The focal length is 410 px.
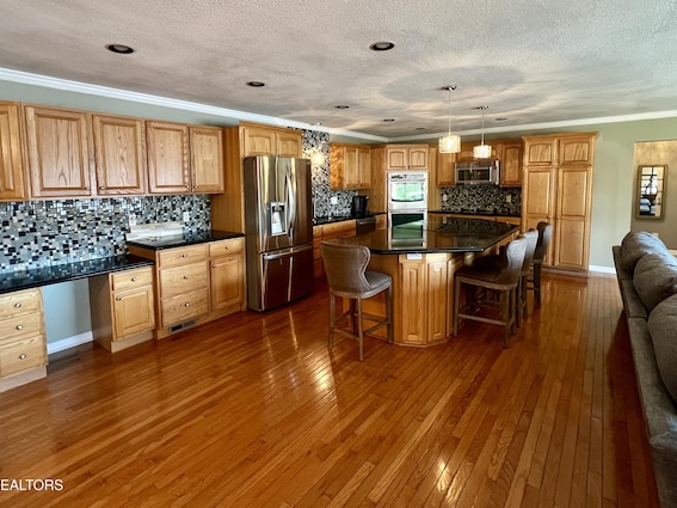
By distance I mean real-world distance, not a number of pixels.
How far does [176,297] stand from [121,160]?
1.37 m

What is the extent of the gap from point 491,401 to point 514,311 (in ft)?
4.56

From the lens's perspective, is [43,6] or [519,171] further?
[519,171]

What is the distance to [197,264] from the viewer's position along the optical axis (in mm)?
4295

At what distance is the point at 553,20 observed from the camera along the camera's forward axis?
246 centimetres

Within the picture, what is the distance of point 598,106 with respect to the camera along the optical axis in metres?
5.34

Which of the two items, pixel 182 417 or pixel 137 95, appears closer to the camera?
pixel 182 417

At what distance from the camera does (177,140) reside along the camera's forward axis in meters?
4.26

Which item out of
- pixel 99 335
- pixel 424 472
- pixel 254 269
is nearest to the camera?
pixel 424 472

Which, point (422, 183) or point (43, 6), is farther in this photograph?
point (422, 183)

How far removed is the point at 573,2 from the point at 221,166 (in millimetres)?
3632

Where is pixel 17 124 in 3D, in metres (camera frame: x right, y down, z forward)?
(-2.42, -0.97, 3.12)

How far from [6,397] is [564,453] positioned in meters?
3.66

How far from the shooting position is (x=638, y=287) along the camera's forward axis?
9.19 ft

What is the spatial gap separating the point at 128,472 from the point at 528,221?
6.33m

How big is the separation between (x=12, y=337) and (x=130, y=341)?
0.95m

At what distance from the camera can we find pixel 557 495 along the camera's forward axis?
196 centimetres

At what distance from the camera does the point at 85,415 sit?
2.70 meters

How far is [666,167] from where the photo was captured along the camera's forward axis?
8022mm

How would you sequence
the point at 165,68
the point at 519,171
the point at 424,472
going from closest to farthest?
the point at 424,472
the point at 165,68
the point at 519,171

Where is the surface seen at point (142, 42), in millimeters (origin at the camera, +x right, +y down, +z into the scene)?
(-1273, -1374, 2691)

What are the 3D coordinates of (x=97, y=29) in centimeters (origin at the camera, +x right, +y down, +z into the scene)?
(-143, -133, 246)

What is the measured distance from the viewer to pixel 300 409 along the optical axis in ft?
9.00
